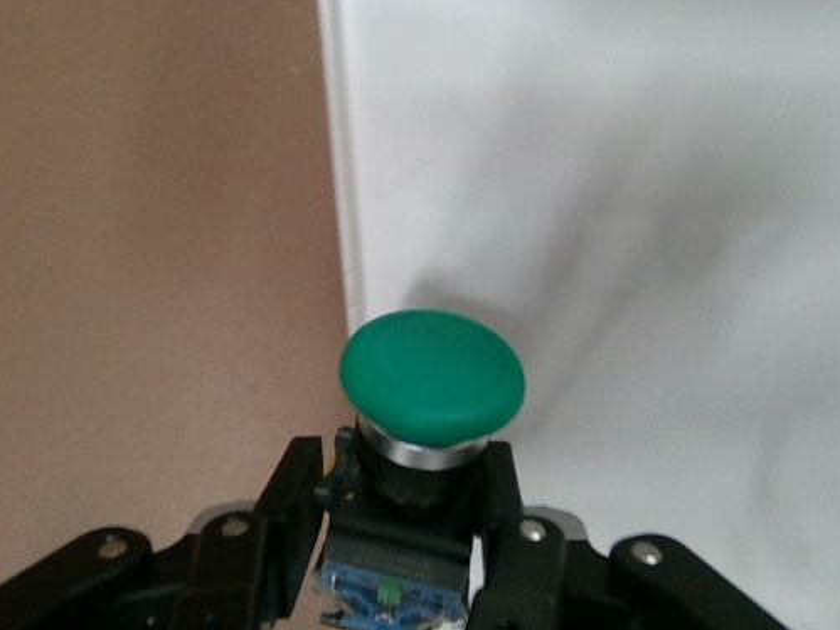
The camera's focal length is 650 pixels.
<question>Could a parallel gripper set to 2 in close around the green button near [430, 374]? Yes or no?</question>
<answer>yes</answer>
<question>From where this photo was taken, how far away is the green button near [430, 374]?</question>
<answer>It's about 13.2 cm away.</answer>
